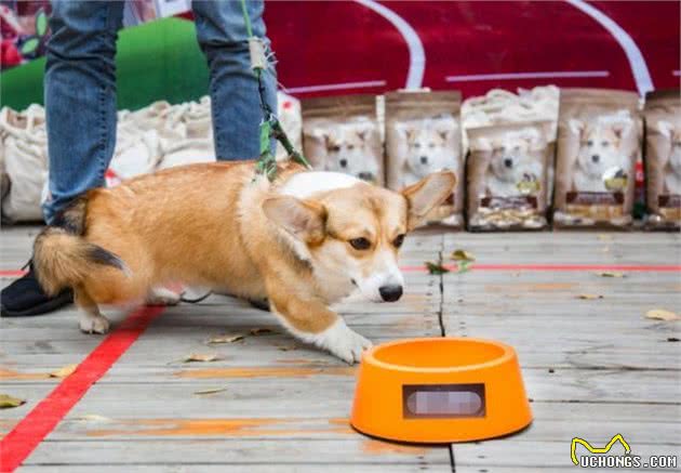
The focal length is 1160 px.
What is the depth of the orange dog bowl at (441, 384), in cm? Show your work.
Edge pixels: (351, 405), (530, 405)
Physical span ~ 27.5 cm
Span in the image = 530 - 351 = 179 px
Distance from the camera = focal length * physical span / span in the image = 1160 * 27.5 / 179 = 178.2 cm
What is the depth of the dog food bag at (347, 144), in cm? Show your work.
Edge pixels: (366, 94), (366, 180)
Physical span ~ 30.3 cm
Span in the image = 180 - 94 = 86 px
Distance from the camera = focal length * physical span / span in the image = 1160 * 30.3 / 86 = 408.7 cm
